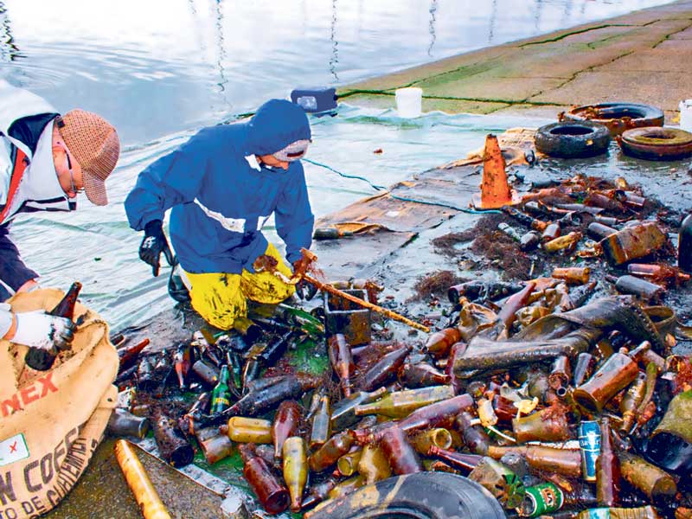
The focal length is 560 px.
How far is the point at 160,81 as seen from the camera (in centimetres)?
1321

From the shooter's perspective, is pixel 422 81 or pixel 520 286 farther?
pixel 422 81

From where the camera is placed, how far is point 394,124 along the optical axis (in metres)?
9.42

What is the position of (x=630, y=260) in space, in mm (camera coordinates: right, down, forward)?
(2410, 11, 4773)

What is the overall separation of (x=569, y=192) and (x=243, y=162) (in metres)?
3.67

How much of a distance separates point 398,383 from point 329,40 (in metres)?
17.3

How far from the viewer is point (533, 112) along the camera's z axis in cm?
969

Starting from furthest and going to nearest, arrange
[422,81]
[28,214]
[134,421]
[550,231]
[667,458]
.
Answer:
[422,81] > [28,214] > [550,231] > [134,421] > [667,458]

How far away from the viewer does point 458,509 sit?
238 cm

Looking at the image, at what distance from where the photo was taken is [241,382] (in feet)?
12.6

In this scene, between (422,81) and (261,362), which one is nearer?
(261,362)

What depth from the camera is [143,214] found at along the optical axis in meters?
4.08

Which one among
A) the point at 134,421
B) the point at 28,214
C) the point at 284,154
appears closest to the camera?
the point at 134,421

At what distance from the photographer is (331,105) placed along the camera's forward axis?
10000mm

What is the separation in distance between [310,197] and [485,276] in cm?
287

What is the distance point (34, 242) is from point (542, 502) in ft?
18.5

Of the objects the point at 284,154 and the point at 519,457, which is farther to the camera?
the point at 284,154

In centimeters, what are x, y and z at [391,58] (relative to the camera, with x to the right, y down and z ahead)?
(132, -585, 1638)

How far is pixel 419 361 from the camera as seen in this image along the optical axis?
375 cm

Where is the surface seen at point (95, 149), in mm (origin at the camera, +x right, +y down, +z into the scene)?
(-1385, -610, 3111)

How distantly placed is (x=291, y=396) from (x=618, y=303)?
82.4 inches

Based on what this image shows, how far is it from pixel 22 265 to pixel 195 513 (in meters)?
1.99

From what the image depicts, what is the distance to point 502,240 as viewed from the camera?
5.47m
